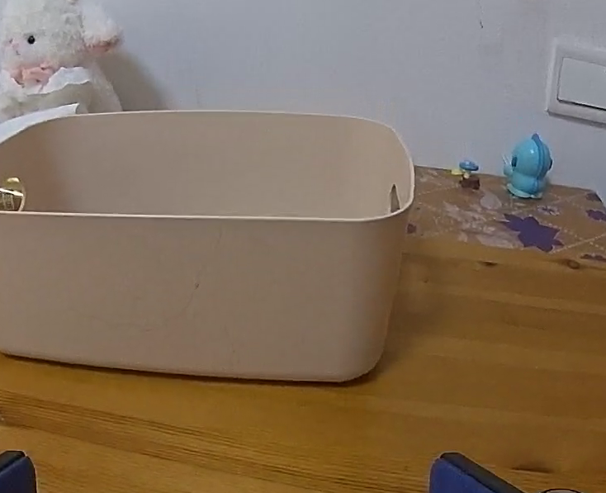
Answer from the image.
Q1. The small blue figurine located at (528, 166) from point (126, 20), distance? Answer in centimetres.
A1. Approximately 51.3 cm.

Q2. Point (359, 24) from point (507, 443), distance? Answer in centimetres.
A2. Approximately 51.2 cm.

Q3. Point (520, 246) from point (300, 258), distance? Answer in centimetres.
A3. Approximately 33.0 cm.

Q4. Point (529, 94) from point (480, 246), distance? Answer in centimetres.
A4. Approximately 24.6 cm.

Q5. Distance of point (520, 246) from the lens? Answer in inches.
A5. Looks like 22.7 in.

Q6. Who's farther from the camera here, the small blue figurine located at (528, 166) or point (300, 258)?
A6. That's the small blue figurine located at (528, 166).

